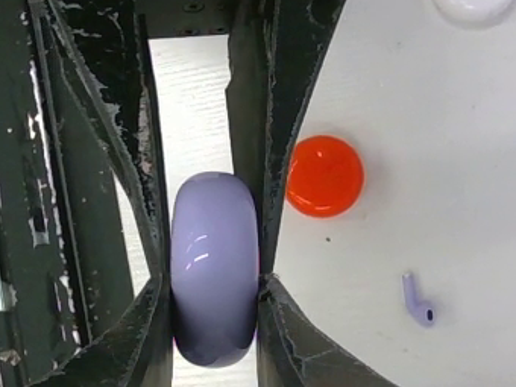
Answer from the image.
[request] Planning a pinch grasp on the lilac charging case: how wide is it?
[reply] ~0.7 inches
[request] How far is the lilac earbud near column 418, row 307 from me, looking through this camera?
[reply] ~13.7 inches
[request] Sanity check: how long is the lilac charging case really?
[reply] ~1.8 inches
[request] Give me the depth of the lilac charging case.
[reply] ~5.3 inches
